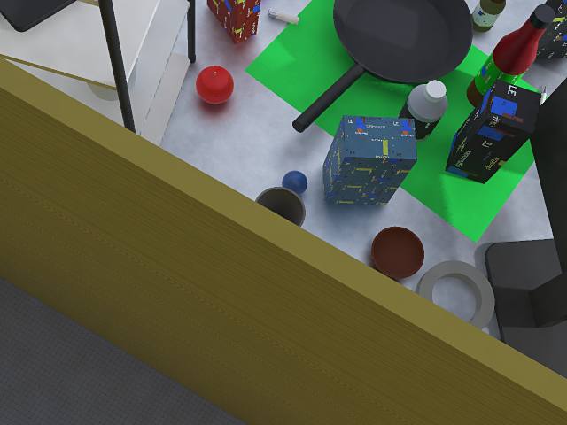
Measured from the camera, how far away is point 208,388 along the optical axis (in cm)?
144.0

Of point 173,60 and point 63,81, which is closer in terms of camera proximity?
point 63,81

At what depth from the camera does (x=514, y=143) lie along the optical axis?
102.5cm

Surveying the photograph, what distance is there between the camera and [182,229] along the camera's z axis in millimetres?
574

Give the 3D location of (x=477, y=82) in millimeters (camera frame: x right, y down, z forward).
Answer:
(316, -211, 1165)

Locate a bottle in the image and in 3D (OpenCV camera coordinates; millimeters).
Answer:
(511, 54), at (339, -235, 1066)

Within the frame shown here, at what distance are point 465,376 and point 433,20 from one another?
87.4 cm

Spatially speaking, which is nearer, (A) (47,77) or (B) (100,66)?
(B) (100,66)

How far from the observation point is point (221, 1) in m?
1.148

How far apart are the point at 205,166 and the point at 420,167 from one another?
0.344m

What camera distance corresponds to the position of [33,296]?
1702 mm

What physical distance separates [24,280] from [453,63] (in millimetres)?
964

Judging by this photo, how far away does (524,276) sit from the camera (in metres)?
1.100

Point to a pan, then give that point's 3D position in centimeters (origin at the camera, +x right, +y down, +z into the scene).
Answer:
(396, 43), at (19.3, -28.9, 122.8)

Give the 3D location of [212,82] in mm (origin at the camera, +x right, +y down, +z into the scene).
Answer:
(-110, -200, 1106)

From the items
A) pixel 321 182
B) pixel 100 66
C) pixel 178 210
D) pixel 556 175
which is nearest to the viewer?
pixel 178 210

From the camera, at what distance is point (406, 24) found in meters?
1.244

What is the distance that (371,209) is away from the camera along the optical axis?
112.2cm

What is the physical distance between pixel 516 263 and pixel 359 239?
0.247m
